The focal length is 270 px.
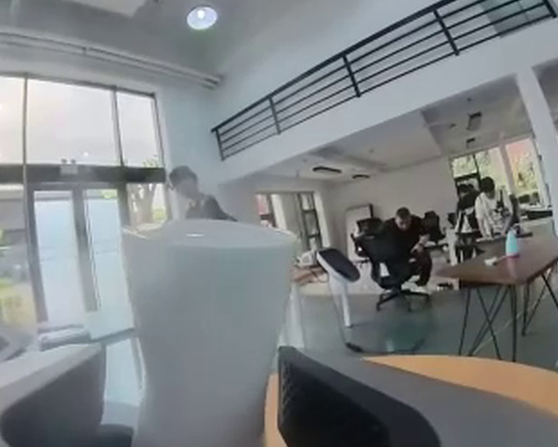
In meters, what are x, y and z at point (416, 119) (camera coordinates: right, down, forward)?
(2.466, -1.726, 4.635)

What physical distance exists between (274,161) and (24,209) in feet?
15.988

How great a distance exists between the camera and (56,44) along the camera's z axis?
317.6cm

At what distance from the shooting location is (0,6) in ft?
7.384

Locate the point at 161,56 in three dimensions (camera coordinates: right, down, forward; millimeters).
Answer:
(-2445, -3826, 5114)

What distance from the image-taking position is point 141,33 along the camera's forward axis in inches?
185.55

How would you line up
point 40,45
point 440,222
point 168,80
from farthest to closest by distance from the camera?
point 440,222
point 168,80
point 40,45

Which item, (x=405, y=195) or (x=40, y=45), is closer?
(x=40, y=45)

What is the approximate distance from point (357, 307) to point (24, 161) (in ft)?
19.824

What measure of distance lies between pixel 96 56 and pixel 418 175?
9196 millimetres

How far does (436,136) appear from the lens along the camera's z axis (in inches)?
235.20

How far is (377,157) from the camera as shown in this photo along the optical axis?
741.0 cm

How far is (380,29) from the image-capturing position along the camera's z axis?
163.44 inches

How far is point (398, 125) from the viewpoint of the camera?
4775 millimetres

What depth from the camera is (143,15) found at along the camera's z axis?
14.287 ft

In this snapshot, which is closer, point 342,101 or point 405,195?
point 342,101

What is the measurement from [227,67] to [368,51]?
347.4 cm

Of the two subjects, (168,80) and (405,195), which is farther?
(405,195)

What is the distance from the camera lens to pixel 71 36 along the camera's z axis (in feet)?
10.968

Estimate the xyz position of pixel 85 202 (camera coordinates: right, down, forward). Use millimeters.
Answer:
(-3483, -367, 4097)

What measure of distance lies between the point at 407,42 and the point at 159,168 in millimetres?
5300

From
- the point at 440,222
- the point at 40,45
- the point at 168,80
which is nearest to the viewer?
the point at 40,45

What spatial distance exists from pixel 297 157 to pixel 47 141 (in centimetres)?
487.3
